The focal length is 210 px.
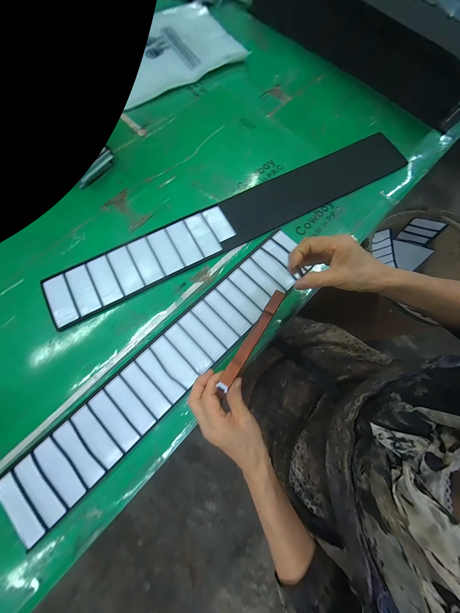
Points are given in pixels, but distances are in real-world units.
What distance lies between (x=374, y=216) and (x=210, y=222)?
0.325m

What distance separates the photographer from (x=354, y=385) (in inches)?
13.93

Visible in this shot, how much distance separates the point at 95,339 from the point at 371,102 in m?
0.792

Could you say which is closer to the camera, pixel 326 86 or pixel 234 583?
pixel 326 86

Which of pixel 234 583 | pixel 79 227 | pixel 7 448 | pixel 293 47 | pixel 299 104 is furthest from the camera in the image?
pixel 234 583

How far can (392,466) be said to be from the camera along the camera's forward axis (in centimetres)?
15.9

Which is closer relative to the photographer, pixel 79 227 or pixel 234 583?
pixel 79 227

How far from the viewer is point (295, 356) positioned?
0.412 meters

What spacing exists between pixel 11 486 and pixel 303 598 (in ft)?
1.206

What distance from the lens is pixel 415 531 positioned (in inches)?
5.02

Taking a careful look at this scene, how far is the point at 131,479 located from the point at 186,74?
807 millimetres

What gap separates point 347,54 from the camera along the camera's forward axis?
52.9 cm

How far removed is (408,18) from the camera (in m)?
0.467

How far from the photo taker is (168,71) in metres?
0.490

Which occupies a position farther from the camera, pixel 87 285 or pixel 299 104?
pixel 299 104

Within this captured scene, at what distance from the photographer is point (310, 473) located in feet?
1.042

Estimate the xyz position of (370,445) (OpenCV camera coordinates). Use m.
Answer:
(0.117, 0.115, 0.172)

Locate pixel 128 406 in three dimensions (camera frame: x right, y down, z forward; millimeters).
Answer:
(-148, 145, 301)

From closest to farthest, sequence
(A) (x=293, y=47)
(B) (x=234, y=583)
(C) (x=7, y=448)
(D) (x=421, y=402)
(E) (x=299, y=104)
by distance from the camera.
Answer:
(D) (x=421, y=402)
(C) (x=7, y=448)
(E) (x=299, y=104)
(A) (x=293, y=47)
(B) (x=234, y=583)

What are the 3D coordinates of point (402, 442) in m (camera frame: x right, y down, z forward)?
(0.126, 0.100, 0.152)

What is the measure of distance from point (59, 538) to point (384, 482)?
1.242 feet

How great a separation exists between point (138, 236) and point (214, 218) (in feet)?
0.465

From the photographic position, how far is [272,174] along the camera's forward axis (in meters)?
0.427
